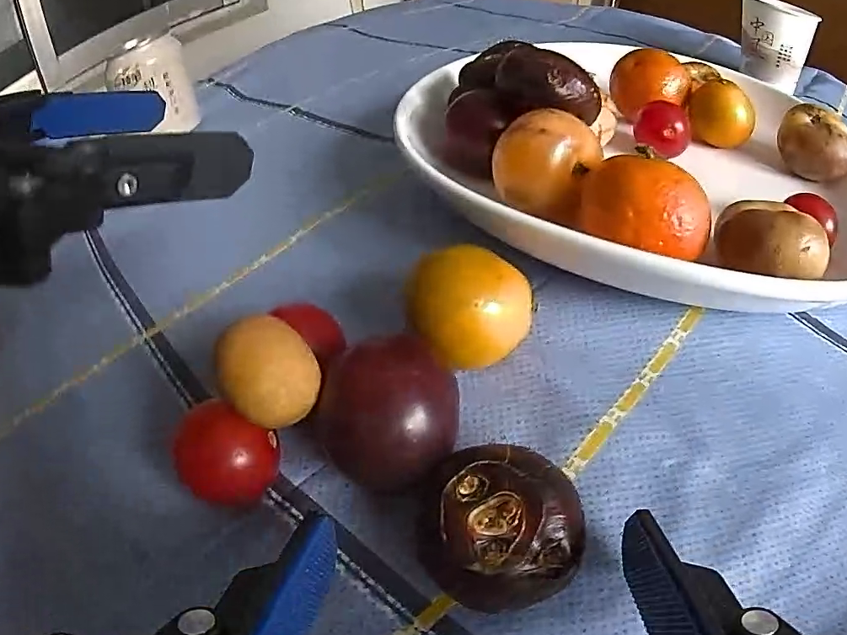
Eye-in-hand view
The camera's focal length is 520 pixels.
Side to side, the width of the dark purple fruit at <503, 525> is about 3.8 cm.
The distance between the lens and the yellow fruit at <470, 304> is 14.1 cm.
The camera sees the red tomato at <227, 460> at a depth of 12.1 cm.
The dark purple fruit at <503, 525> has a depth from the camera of 11.1 cm.
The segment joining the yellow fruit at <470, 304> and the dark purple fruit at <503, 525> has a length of 6.1 cm.
